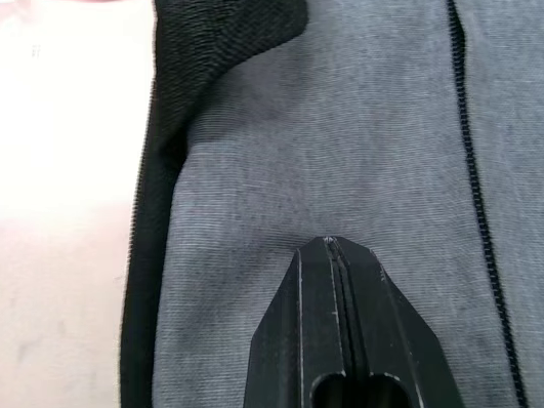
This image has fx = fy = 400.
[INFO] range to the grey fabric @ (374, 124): 105 millimeters.
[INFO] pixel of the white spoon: White spoon not visible.
